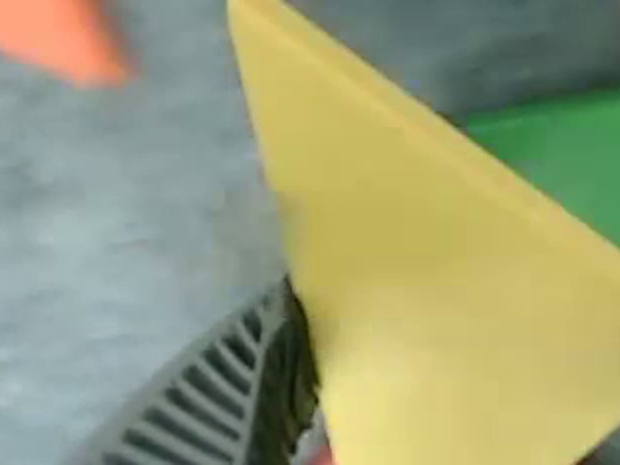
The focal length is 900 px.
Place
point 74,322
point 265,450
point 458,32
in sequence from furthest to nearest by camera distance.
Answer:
1. point 74,322
2. point 458,32
3. point 265,450

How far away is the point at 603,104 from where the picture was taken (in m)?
0.147

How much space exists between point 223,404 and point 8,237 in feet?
0.303

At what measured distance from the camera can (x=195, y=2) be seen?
0.153m

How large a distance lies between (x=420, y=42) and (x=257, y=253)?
0.165 ft

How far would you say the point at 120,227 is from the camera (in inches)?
6.86

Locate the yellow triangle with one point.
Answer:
(418,213)

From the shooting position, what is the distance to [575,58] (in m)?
0.151

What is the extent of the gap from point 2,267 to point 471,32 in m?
0.100

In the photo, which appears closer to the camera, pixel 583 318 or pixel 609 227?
pixel 583 318

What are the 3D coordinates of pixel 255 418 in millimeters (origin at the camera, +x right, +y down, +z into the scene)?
(-6, 20, 98)

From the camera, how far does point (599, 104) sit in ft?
0.484

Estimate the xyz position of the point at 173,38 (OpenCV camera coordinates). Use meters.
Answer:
(-0.023, -0.033, 0.156)

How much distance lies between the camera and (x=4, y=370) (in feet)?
0.633

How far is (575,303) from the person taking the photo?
0.103 m

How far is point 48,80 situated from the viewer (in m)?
0.163
